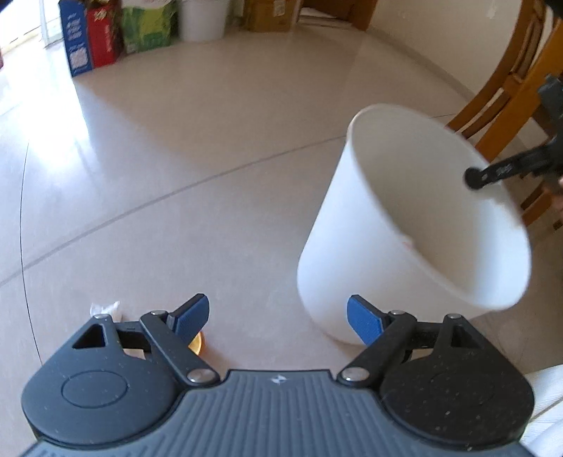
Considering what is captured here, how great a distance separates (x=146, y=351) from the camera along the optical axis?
79 millimetres

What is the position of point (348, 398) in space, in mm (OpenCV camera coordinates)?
(18, 48, 46)

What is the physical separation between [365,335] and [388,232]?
63 millimetres

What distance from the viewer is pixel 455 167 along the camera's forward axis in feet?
0.677

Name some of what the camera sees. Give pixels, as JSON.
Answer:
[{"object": "crumpled white scrap", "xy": [105, 308]}, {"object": "white bucket", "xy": [202, 19]}, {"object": "white trash bin", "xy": [404, 246]}]

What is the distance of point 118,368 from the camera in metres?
0.048

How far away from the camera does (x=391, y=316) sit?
0.299ft

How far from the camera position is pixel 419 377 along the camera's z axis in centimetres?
4.8

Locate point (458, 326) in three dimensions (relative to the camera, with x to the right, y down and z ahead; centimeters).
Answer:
(8.1, 4.5, 6.9)

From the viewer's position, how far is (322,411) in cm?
4.3

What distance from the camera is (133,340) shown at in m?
0.076

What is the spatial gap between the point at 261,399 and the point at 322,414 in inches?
0.69

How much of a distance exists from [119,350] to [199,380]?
1.49 inches

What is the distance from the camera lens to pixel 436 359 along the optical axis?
0.053 meters
